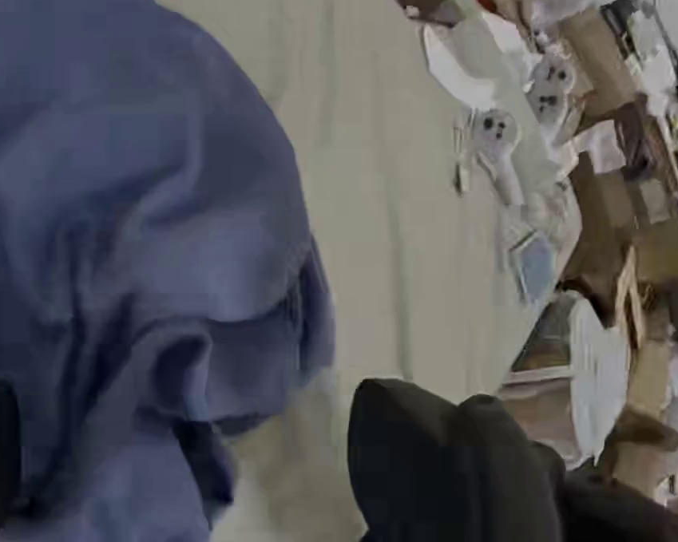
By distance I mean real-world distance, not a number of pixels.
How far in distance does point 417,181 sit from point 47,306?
0.36 meters

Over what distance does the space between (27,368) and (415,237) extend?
33.2cm

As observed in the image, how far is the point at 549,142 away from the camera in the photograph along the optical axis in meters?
0.65

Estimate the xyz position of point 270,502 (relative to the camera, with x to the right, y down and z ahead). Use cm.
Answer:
(-3.2, 14.0, 25.5)

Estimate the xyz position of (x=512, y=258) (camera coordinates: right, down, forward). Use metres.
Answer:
(0.228, -0.010, 0.582)

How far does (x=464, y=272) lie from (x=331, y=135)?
20.9 centimetres

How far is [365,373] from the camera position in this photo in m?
0.33

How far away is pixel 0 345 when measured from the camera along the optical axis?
143 millimetres

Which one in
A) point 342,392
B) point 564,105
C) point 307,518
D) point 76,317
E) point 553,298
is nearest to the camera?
point 76,317

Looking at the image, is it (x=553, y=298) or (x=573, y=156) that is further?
(x=553, y=298)

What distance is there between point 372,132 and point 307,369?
0.742 feet

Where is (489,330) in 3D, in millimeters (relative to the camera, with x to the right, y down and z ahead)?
(167, 67, 494)

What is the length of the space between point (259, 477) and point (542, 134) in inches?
24.31

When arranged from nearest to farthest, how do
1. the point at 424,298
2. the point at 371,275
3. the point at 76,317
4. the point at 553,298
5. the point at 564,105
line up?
the point at 76,317
the point at 371,275
the point at 424,298
the point at 564,105
the point at 553,298

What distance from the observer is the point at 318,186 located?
33.1 cm

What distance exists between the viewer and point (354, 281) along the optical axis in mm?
339

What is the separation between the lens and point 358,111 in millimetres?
396

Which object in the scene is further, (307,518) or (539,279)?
(539,279)

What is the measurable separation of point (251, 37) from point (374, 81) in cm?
15.6

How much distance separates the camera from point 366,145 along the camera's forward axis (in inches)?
15.40

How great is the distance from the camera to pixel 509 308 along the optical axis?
1.790ft

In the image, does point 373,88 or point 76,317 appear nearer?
point 76,317

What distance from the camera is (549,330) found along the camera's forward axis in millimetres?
953
